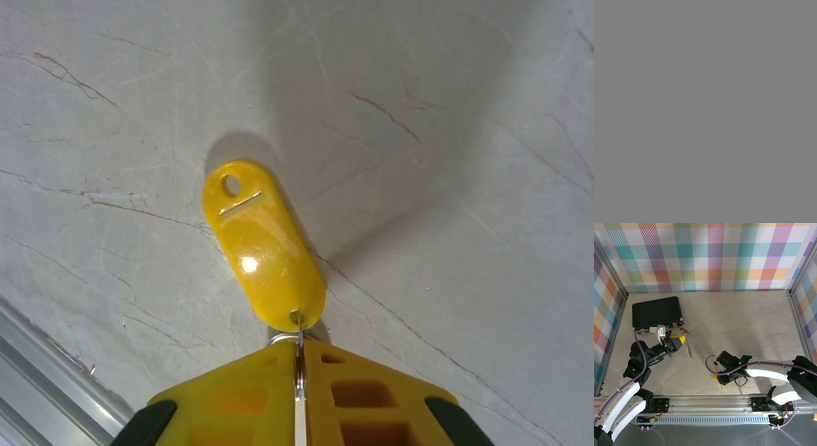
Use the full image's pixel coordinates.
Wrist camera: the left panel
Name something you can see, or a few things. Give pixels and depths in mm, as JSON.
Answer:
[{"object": "key", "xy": [265, 251], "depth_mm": 97}]

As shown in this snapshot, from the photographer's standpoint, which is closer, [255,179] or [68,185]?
[255,179]

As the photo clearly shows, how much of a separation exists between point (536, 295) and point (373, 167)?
0.046 meters

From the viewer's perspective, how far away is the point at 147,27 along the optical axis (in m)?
0.096

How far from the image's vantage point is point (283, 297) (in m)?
0.098

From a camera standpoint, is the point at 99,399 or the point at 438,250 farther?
the point at 99,399

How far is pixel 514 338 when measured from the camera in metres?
0.084

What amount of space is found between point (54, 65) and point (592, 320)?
15.5 centimetres

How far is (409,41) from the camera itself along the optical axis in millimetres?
77

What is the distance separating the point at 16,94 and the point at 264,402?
120 mm

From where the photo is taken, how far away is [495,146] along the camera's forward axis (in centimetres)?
7.7

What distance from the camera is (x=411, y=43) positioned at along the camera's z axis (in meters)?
0.077

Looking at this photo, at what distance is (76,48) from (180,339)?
9.2cm

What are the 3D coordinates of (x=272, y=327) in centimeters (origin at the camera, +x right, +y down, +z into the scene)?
(-0.6, 2.9, 10.3)

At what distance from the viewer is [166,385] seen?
0.123 m

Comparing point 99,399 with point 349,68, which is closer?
point 349,68

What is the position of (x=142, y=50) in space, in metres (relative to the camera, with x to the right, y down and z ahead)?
(-0.040, -0.047, 0.097)

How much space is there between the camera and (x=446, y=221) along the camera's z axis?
0.273 ft
